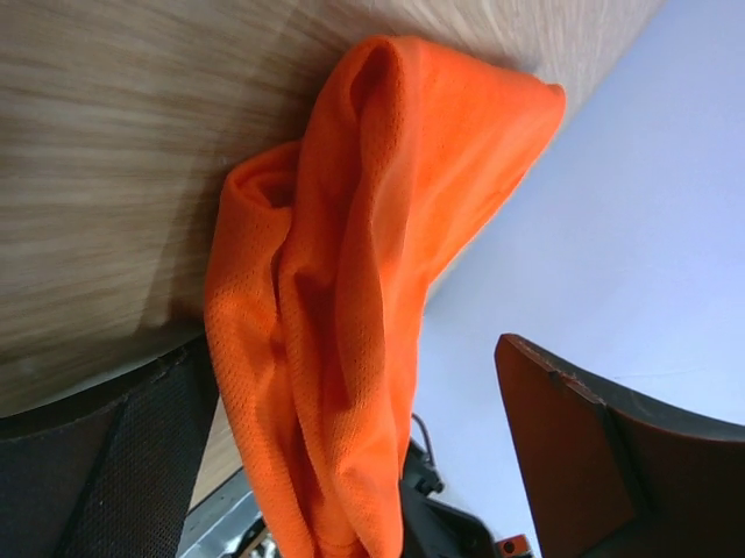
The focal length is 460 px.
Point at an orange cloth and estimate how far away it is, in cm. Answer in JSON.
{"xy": [340, 223], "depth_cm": 10.0}
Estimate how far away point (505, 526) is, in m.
0.845
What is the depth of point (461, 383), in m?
0.813
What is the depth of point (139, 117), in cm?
7.0
